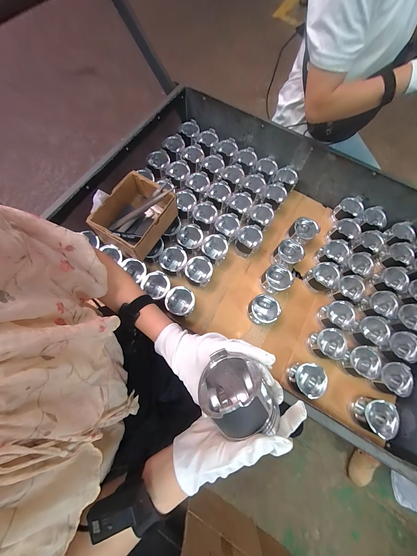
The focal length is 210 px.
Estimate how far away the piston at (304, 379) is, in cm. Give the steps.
Edge pixels: (287, 380), (328, 380)
Actual span ≈ 11.5 cm
Span in pixels = 328 - 287 = 41 px
Distance from the camera = focal length · actual span / span in pixels = 210 · 11.5 / 41 = 58.9 cm
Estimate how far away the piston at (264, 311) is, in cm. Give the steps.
Edge pixels: (247, 309), (281, 309)
Actual span ≈ 10.4 cm
Span in pixels = 281 - 247 = 34 px
Distance from the camera = focal length · actual span / span in pixels = 210 · 10.4 / 34 = 64.2 cm
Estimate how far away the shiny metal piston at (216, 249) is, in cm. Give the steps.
Edge pixels: (205, 237), (224, 258)
Actual span ≈ 9.3 cm
Span in pixels = √((224 - 205)² + (258 - 237)²) = 28 px
Distance from the camera = focal length · actual span / span in pixels = 210 · 9.3 / 28 = 69.8 cm
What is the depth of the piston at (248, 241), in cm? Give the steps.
Edge pixels: (247, 225), (247, 256)
Actual span ≈ 10.8 cm
Span in pixels = 256 - 225 = 31 px
Distance from the camera = focal length · actual span / span in pixels = 210 · 10.8 / 31 = 73.2 cm
